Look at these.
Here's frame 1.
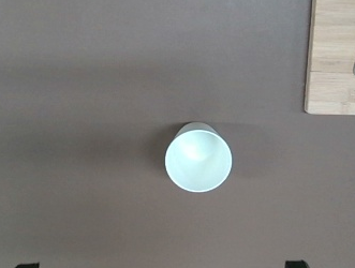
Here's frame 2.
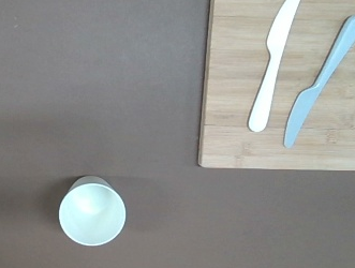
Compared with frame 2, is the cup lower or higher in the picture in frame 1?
higher
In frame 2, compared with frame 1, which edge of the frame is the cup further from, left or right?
right
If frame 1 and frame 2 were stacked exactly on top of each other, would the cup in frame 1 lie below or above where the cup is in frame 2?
above
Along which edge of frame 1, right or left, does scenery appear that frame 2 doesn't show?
left
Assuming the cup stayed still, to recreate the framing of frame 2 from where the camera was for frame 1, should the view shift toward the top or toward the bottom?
toward the top
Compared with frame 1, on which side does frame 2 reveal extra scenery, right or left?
right
